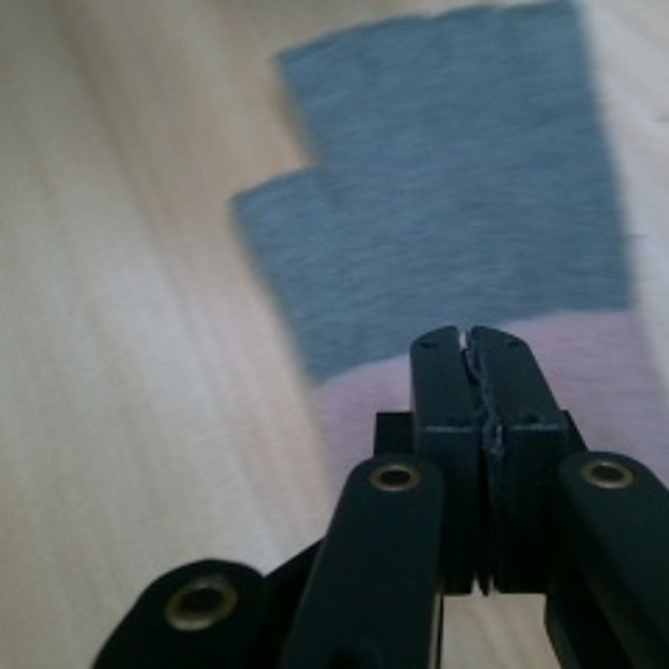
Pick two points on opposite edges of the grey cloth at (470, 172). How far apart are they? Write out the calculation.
Actual span ≈ 10.8 cm
Edge pixels: (243, 227), (603, 140)
Apparent span = √((603 - 243)² + (227 - 140)²) = 370 px
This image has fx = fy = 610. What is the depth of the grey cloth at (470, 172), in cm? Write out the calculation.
Distance = focal length · actual span / apparent span = 610 · 10.8 / 370 = 17.8 cm
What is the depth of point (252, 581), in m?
0.056
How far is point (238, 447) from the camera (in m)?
0.165
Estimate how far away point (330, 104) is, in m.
0.187
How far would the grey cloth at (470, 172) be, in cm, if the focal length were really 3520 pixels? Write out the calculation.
Distance = focal length · actual span / apparent span = 3520 · 10.8 / 370 = 102.7 cm
